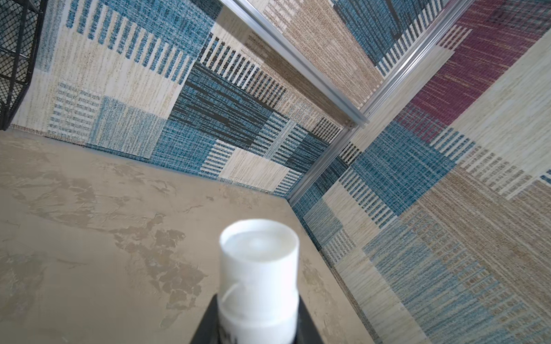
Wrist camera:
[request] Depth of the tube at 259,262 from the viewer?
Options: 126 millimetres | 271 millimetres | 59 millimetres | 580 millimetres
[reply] 59 millimetres
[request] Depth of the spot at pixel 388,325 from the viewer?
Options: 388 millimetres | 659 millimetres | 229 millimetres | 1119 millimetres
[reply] 659 millimetres
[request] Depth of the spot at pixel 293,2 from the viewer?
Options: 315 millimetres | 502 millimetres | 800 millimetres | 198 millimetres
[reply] 502 millimetres
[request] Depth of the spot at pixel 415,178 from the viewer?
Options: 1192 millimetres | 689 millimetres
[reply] 689 millimetres
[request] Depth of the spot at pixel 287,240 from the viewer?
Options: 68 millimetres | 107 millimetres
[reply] 68 millimetres
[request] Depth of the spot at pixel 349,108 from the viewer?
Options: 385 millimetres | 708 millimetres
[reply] 708 millimetres
